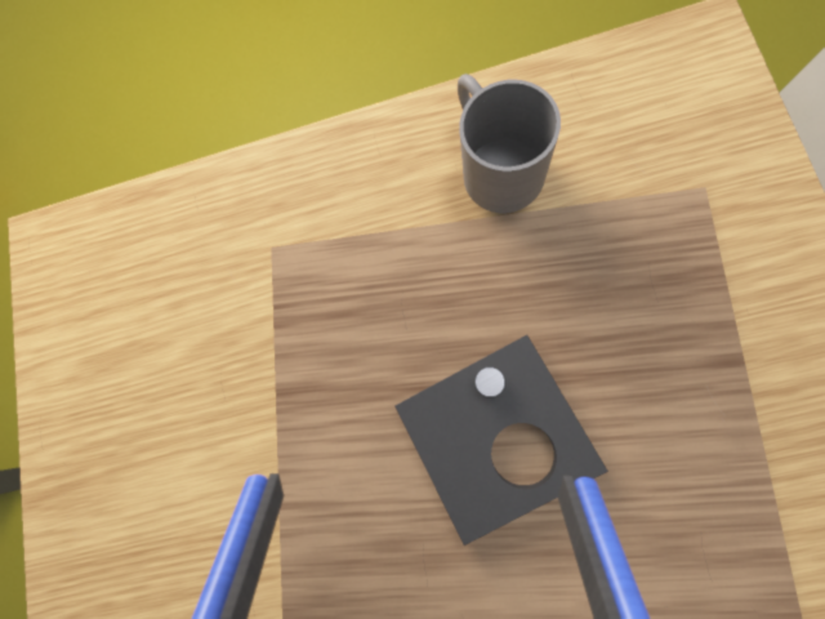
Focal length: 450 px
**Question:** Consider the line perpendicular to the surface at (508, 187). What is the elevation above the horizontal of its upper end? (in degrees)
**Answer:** 0°

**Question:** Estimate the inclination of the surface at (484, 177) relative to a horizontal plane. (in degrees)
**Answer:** 90°

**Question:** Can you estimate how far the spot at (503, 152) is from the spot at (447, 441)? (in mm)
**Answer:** 261mm

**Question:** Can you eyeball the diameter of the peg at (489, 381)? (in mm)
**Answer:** 22mm

